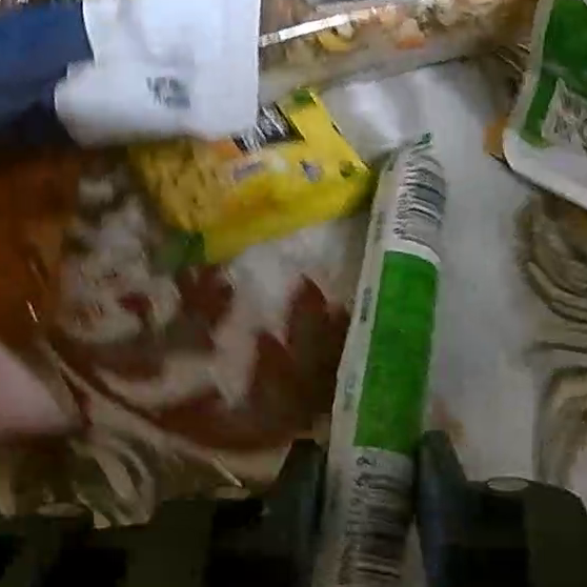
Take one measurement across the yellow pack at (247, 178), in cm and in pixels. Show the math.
Actual size ≈ 4.9 cm
Edge pixels: (159, 212), (347, 140)
Apparent size = √((347 − 159)² + (212 − 140)²) = 201 px
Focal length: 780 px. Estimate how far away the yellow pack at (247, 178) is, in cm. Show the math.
Distance from the camera = focal length × actual size ÷ apparent size = 780 × 4.9 ÷ 201 = 19.0 cm
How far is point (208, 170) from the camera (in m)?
0.173
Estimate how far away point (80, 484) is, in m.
0.153
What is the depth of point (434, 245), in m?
0.155
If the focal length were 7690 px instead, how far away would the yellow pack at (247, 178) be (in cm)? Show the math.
Distance from the camera = focal length × actual size ÷ apparent size = 7690 × 4.9 ÷ 201 = 187.5 cm
